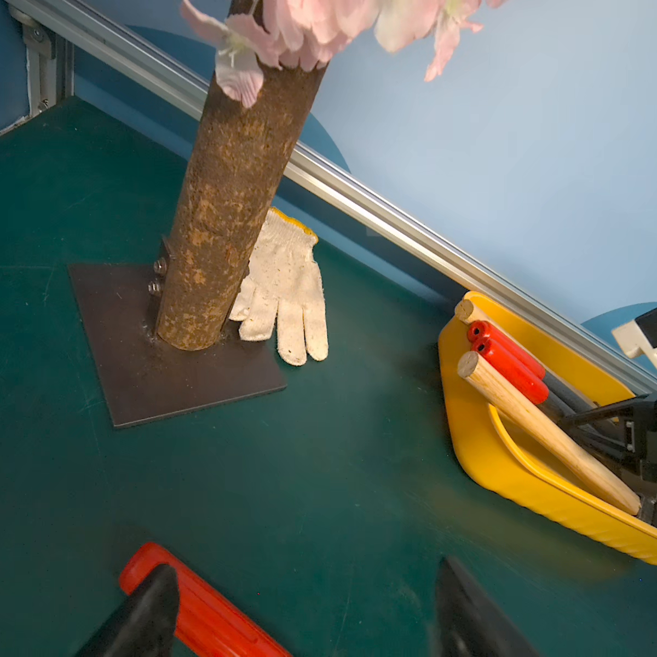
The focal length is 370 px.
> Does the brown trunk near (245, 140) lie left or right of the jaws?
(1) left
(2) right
1
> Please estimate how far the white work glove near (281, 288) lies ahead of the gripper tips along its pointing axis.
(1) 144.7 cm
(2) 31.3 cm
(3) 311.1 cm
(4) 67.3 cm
2
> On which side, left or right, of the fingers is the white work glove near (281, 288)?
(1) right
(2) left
2
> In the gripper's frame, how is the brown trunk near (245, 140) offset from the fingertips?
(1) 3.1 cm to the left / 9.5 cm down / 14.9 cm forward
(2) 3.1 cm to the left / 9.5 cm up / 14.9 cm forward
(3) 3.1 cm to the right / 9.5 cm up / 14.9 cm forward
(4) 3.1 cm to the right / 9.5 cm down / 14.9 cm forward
2
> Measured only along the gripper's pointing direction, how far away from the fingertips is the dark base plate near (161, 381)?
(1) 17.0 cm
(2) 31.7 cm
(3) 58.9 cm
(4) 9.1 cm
1
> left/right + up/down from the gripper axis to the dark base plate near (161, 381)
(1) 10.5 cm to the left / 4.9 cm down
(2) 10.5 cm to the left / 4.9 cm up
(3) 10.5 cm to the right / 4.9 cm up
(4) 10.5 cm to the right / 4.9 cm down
1
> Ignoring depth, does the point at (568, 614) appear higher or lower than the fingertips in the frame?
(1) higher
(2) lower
2
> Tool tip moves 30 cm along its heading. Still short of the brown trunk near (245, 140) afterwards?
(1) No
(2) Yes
1
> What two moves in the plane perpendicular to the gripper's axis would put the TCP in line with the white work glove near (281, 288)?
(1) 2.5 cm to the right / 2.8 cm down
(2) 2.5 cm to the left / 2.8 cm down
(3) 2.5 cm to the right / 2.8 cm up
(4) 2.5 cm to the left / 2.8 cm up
2
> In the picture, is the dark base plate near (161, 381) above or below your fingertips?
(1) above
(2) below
1
